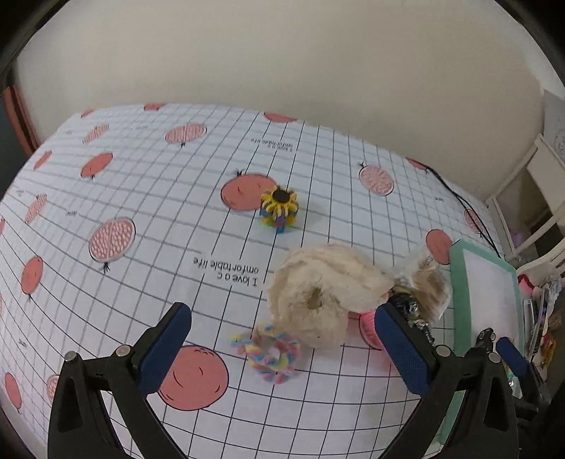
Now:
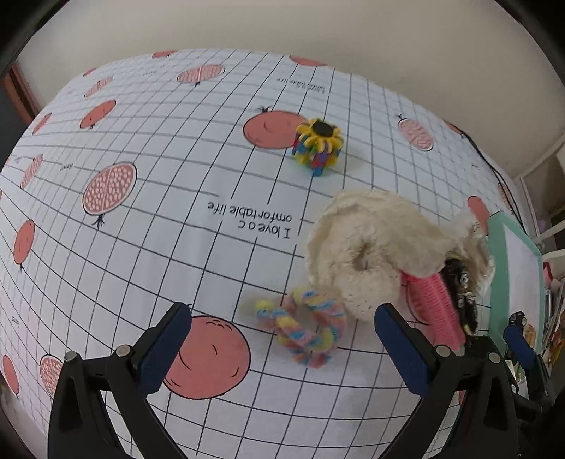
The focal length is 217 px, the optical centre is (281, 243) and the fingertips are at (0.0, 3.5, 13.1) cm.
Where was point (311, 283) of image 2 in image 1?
[272, 320]
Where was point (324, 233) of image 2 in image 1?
[282, 282]
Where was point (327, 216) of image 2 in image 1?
[283, 269]
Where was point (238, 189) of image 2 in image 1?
[216, 247]
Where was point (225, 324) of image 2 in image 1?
[209, 351]
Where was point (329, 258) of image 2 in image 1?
[287, 301]
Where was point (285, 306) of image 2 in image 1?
[253, 337]
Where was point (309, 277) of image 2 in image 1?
[271, 315]
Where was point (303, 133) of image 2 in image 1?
[265, 200]
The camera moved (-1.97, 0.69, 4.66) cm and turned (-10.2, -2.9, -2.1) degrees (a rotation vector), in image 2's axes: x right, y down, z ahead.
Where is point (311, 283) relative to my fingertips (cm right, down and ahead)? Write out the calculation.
Match in image 1: (272, 320)
Lens distortion: small
Corrected for the turn = (272, 320) rotated by (10.2, 2.9, 2.1) degrees = (281, 278)
Disparity in x = 281 − 311 = -30 px
Pixels from centre = 281 − 281 = 0 px
Depth = (focal length × move right − pixels from centre × move ahead) / disparity = (217 × (-1.97) − 0 × 4.66) / (-30) = (-427.49 − 0) / (-30) = -427.49 / (-30) = 14.2 cm
Right of the camera = (x − centre x) × depth / focal length = (311 − 281) × 14.2 / 217 = 2.0 cm
Down from the camera = (y − centre y) × depth / focal length = (283 − 243) × 14.2 / 217 = 2.6 cm
From the fingertips = (right, down, depth) − fingertips = (2.0, 2.6, 14.2) − (0.0, 3.5, 13.1) = (2.0, -0.9, 1.1) cm
Between the fingers? maybe
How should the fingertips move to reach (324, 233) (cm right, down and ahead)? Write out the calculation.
Match in image 1: (282, 282)
Lens distortion: small
Corrected for the turn = (282, 282) rotated by (10.2, 2.9, 2.1) degrees = (292, 243)
Disparity in x = 292 − 324 = -32 px
Pixels from centre = 292 − 281 = 11 px
Depth = (focal length × move right − pixels from centre × move ahead) / disparity = (217 × (-1.97) − 11 × 4.66) / (-32) = (-427.49 − 51.26) / (-32) = -478.75 / (-32) = 15.0 cm
Right of the camera = (x − centre x) × depth / focal length = (324 − 281) × 15.0 / 217 = 3.0 cm
Down from the camera = (y − centre y) × depth / focal length = (233 − 243) × 15.0 / 217 = -0.7 cm
From the fingertips = (right, down, depth) − fingertips = (3.0, -0.7, 15.0) − (0.0, 3.5, 13.1) = (3.0, -4.2, 1.9) cm
Between the fingers? no
